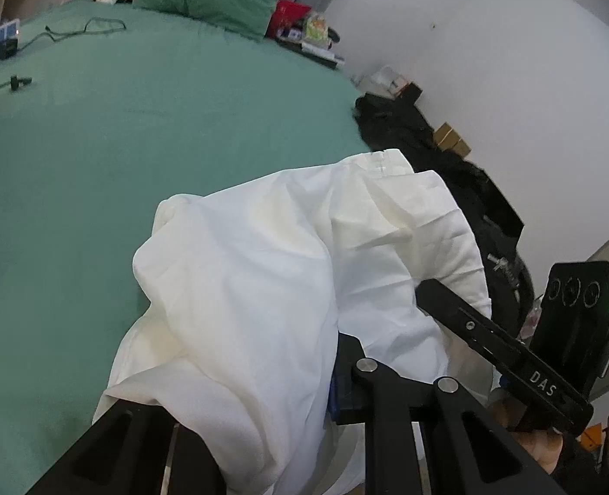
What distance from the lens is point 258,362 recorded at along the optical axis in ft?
0.209

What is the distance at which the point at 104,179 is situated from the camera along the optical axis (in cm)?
19.5

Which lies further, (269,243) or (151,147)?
(151,147)

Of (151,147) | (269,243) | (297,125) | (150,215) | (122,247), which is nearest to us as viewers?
(269,243)

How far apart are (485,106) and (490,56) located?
0.497m

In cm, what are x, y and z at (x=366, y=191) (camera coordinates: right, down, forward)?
(3.3, -2.9, 13.7)

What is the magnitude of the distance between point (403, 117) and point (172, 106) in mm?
628

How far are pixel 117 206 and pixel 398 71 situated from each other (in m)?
2.606

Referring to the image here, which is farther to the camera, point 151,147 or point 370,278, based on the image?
point 151,147

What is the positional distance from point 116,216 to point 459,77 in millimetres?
2474

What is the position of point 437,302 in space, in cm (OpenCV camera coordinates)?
(7.1, 2.9, 12.9)

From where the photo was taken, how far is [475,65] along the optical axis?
147.8 cm

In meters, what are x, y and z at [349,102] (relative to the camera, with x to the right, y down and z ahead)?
(0.161, -0.507, 0.836)

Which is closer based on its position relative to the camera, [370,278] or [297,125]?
[370,278]

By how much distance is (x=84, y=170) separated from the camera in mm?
186

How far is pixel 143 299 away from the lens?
0.541 feet

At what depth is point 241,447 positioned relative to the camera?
5.0cm

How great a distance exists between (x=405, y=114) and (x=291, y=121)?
0.446 meters

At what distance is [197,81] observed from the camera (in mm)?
398

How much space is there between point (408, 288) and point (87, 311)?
20.2 cm

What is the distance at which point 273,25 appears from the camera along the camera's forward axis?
3.066 feet

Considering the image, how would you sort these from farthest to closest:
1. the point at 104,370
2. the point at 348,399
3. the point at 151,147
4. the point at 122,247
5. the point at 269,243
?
the point at 151,147 > the point at 122,247 > the point at 104,370 > the point at 269,243 > the point at 348,399

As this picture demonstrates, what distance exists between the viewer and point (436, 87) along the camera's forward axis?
180.6 cm
